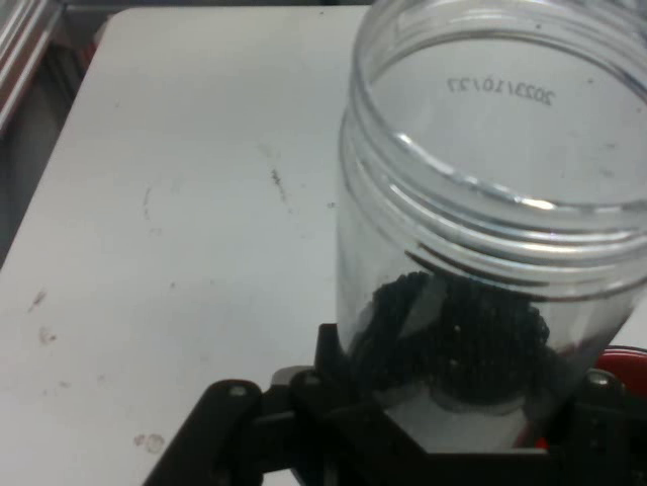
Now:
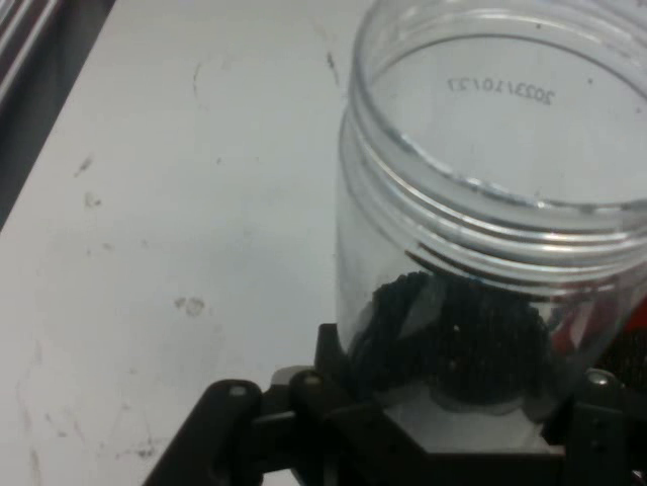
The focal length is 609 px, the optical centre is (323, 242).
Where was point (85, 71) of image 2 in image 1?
[36, 201]
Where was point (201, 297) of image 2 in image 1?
[160, 432]
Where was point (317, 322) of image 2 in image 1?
hidden
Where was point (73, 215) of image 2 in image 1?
[27, 353]
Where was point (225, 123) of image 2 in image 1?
[177, 246]
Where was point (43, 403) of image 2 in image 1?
out of view
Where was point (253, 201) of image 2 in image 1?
[208, 326]
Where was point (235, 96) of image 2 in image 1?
[185, 218]
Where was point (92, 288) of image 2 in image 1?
[49, 431]
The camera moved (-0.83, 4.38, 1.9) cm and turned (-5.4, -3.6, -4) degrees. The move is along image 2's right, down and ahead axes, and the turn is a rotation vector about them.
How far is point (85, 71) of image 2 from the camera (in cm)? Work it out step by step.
Same point in image 1: (36, 201)
Lens distortion: small
Without the rotation = (36, 201) rotated by (5.4, 3.6, 4) degrees = (84, 126)
Shift in y = 126 - 71 = 55 px
Pixels from centre = 126 - 242 = -116 px
Depth = (focal length × move down - pixels from centre × move ahead) / shift = (609 × 4.38 - (-116) × 1.9) / 55 = (2667.42 - (-220.4)) / 55 = 2887.82 / 55 = 52.5 cm
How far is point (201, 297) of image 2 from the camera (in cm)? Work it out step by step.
Same point in image 1: (160, 432)
Lens distortion: small
Without the rotation = (160, 432) rotated by (5.4, 3.6, 4) degrees = (193, 358)
Shift in y = 358 - 297 = 61 px
Pixels from centre = 358 - 242 = 116 px
Depth = (focal length × move down - pixels from centre × move ahead) / shift = (609 × 4.38 - 116 × 1.9) / 61 = (2667.42 - 220.4) / 61 = 2447.02 / 61 = 40.1 cm
